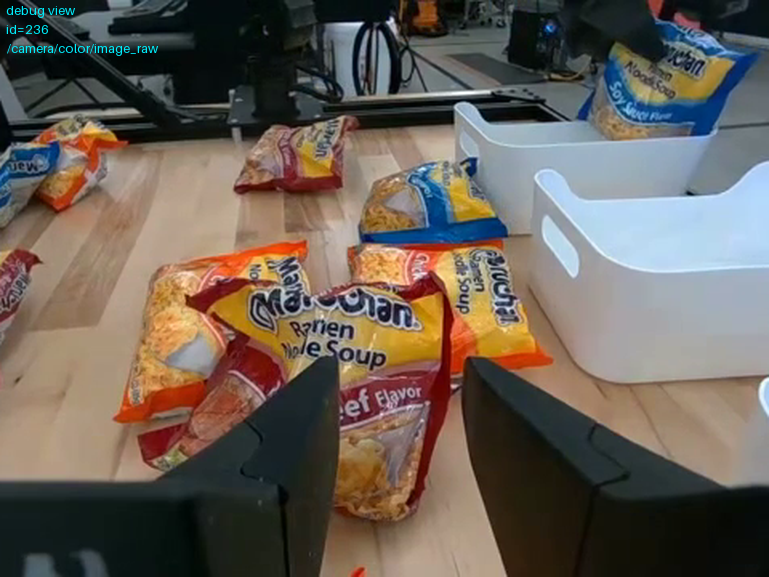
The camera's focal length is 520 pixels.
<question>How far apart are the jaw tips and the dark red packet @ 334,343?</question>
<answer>Approximately 0.122 metres.</answer>
